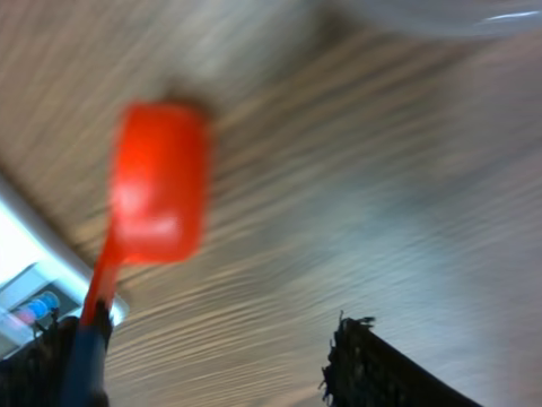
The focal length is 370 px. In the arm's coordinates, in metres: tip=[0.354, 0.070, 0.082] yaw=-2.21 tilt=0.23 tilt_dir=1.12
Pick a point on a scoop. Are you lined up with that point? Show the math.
Scoop: pixel (158, 179)
Where the gripper would land: (260, 191)
Error right in the picture: about -0.033 m
Error up in the picture: about 0.021 m
Picture right, in the arm's axes = (cos(yaw), sin(yaw)) = (cos(-2.21), sin(-2.21)) = (-0.597, -0.803)
Picture up, in the arm's axes = (-sin(yaw), cos(yaw)) = (0.803, -0.597)
Move = error right * picture right + error up * picture up = -0.033 * (-0.597, -0.803) + 0.021 * (0.803, -0.597) = (0.037, 0.014) m
New position = tip + move = (0.354, 0.070) + (0.037, 0.014) = (0.391, 0.084) m
Length of the move = sqrt(0.037^2 + 0.014^2) = 0.040 m
Lined up (within 0.02 m)? 0.040 >= 0.02, so no
